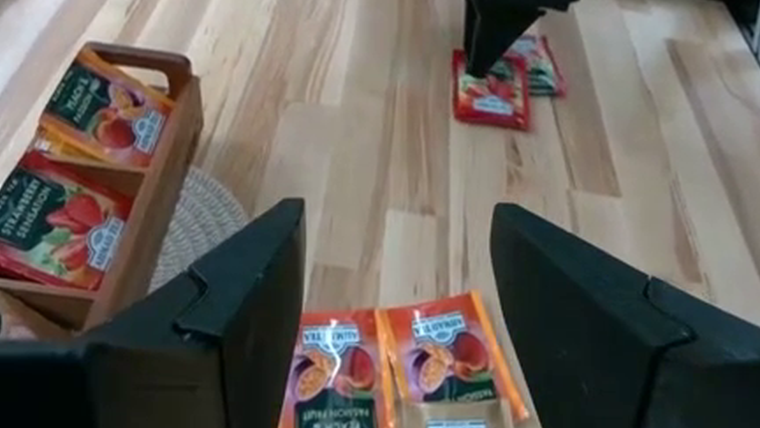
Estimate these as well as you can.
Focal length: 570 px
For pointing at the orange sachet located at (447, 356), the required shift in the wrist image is down.
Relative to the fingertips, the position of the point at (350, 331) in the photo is lower.
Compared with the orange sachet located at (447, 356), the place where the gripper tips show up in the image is higher.
